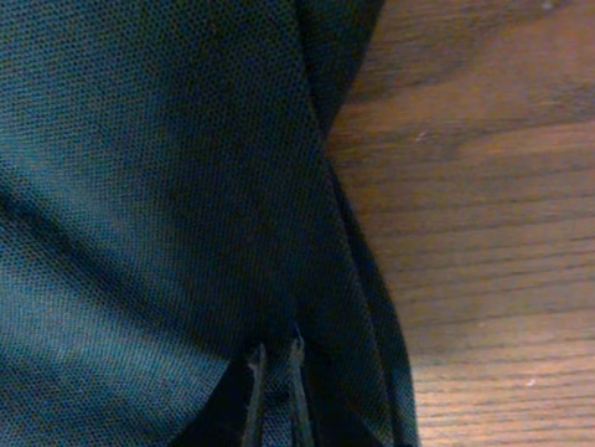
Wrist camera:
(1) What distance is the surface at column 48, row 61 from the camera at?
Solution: 0.075 m, roughly.
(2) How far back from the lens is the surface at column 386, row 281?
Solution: Approximately 0.091 m.
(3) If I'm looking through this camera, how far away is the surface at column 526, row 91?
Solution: Approximately 0.078 m.
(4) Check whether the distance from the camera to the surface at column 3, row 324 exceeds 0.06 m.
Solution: yes
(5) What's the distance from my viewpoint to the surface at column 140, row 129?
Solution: It's about 0.080 m away.
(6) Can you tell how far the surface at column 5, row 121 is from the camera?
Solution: About 0.079 m from the camera.
